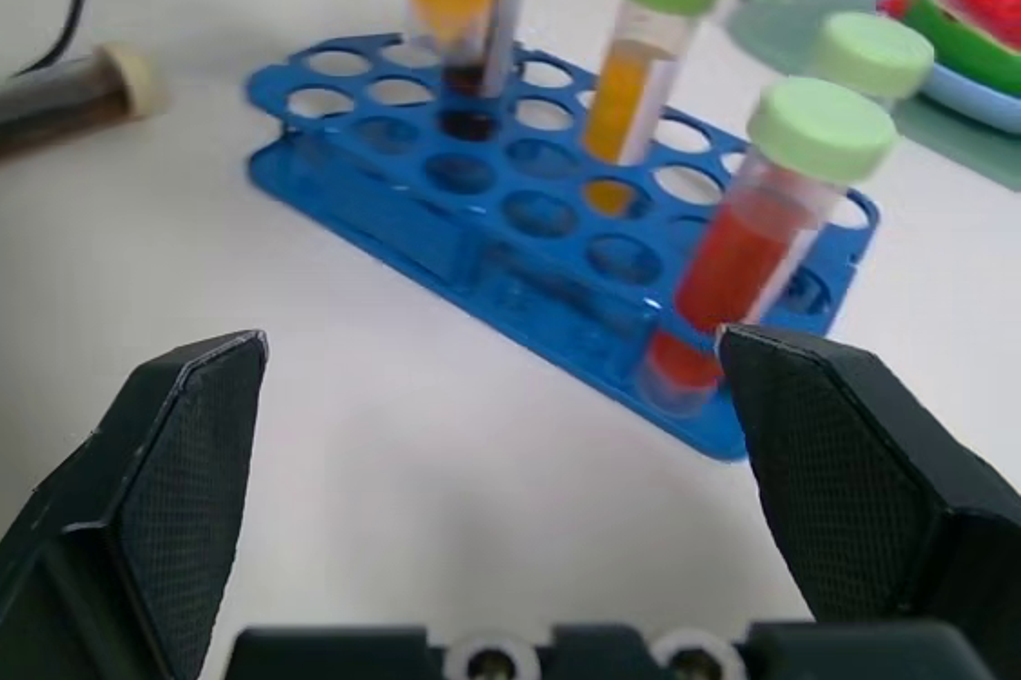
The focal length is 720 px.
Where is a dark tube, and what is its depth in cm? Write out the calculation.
Pixel: (22, 107)
Endpoints: (0, 86), (21, 152)
Span in pixels = √((21 - 0)² + (152 - 86)²) = 69 px
Real span ≈ 2.7 cm
Distance = focal length · real span / span in pixels = 720 · 2.7 / 69 = 28.2 cm
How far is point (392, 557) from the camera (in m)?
0.206
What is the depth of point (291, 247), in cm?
29.3
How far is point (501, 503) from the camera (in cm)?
22.3
